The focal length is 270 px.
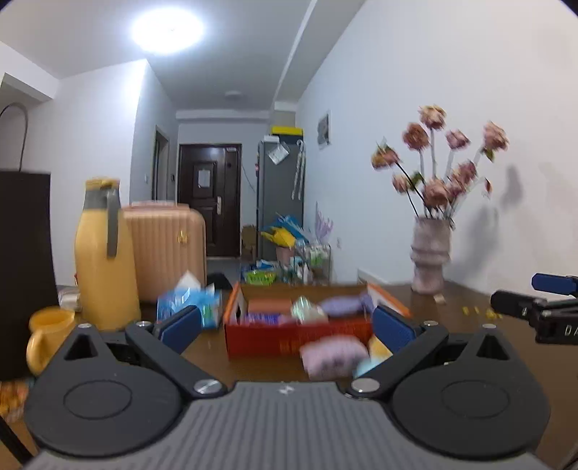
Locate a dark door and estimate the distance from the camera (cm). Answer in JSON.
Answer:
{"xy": [210, 199], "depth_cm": 467.1}

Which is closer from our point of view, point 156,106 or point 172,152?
point 156,106

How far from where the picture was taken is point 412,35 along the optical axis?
0.940 m

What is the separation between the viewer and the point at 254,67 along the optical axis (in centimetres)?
278.6

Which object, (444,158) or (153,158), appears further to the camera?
(153,158)

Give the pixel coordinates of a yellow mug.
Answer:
[47, 333]

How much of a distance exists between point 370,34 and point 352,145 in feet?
2.748

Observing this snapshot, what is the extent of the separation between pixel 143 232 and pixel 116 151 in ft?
8.113

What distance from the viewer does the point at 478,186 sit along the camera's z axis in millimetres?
754

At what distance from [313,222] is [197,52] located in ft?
7.604

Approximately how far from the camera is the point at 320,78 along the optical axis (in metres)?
2.448

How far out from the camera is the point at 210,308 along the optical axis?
516mm

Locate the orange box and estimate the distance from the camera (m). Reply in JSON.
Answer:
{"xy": [289, 342], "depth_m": 0.414}

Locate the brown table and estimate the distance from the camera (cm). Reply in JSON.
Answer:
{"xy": [466, 304], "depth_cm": 63.9}

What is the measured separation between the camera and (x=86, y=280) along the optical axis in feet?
1.356

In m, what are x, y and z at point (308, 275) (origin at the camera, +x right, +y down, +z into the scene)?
(0.171, 0.296, 2.306)

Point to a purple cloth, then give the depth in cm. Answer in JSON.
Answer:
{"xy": [343, 306], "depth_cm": 57.9}

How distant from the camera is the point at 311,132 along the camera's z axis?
9.351 feet

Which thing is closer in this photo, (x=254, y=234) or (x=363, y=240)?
(x=363, y=240)

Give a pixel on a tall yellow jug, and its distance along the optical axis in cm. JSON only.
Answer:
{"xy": [103, 253], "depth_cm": 41.9}

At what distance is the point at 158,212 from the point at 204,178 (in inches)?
170.35

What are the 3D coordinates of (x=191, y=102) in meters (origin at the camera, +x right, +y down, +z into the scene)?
(-1.592, -2.266, 3.804)

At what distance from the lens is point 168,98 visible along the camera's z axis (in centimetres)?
346.6
